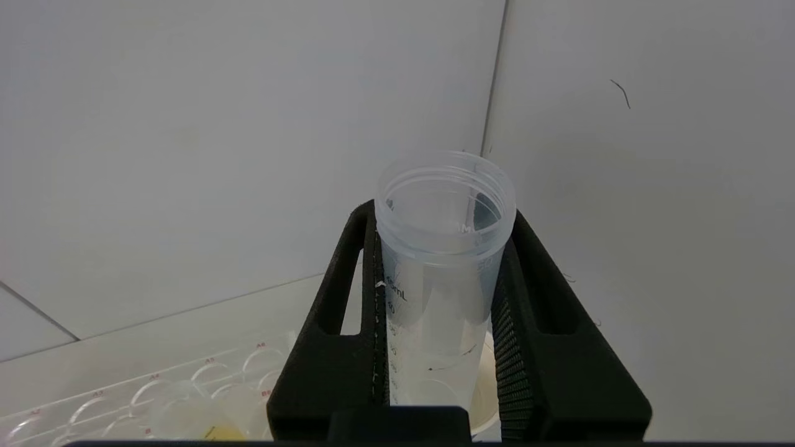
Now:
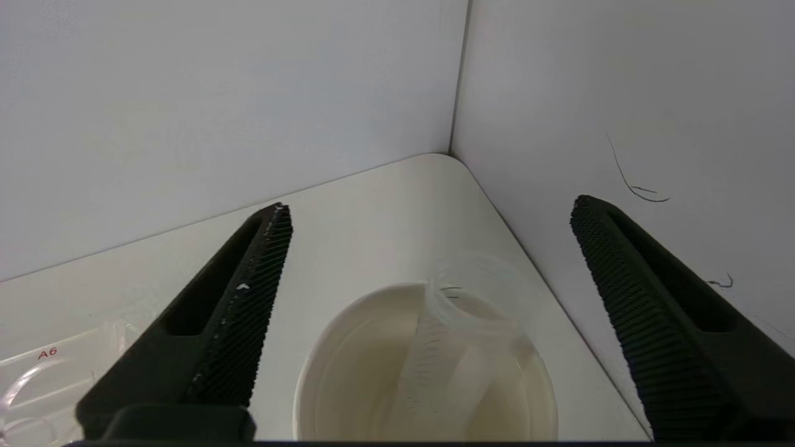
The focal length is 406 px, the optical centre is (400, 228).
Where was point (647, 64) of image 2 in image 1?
[563, 217]
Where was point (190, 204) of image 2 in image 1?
[305, 266]
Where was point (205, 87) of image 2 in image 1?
[332, 203]
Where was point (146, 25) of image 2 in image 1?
[313, 177]
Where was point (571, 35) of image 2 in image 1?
[532, 193]
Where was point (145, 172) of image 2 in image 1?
[287, 247]
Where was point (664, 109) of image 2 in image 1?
[571, 238]
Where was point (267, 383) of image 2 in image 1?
hidden
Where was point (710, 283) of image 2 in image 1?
[597, 323]
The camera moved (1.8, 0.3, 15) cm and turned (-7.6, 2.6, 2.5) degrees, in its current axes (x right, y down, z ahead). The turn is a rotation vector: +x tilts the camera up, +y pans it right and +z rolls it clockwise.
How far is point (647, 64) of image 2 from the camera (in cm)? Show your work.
Match in image 1: (563, 217)
Lens distortion: small
With the camera's turn undone = (563, 217) rotated by (7.6, -2.6, -2.5) degrees = (542, 157)
Parallax in x = 542 - 647 = -105 px
Pixels from centre = 542 - 400 = 142 px
Depth = (focal length * move right - pixels from centre * move ahead) / parallax = (406 * 1.8 - 142 * 15) / (-105) = (730.8 - 2130) / (-105) = -1399.2 / (-105) = 13.3 cm
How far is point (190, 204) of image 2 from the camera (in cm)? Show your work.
Match in image 1: (305, 266)
Lens distortion: small
With the camera's turn undone = (305, 266) rotated by (7.6, -2.6, -2.5) degrees = (286, 217)
Parallax in x = 286 - 190 = 96 px
Pixels from centre = 286 - 400 = -114 px
Depth = (focal length * move right - pixels from centre * move ahead) / parallax = (406 * 1.8 - (-114) * 15) / 96 = (730.8 - (-1710)) / 96 = 2440.8 / 96 = 25.4 cm
